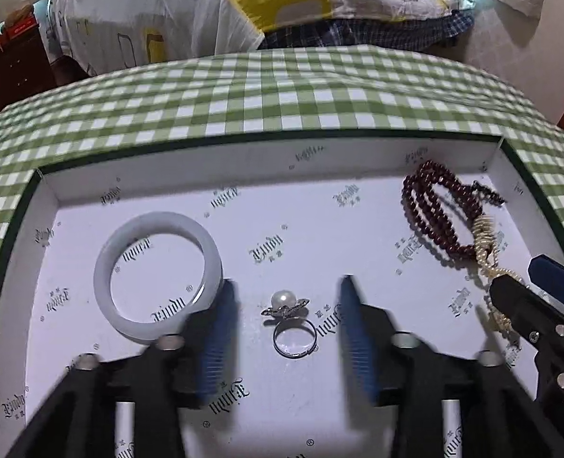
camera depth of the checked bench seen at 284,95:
22.2 cm
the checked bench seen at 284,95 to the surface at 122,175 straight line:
14.2 cm
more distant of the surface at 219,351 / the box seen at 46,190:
the box seen at 46,190
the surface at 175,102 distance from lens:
23.2 cm
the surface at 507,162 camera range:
16.5 cm
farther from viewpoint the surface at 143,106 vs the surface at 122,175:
the surface at 143,106
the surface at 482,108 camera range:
24.2 cm
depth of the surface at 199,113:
21.9 cm
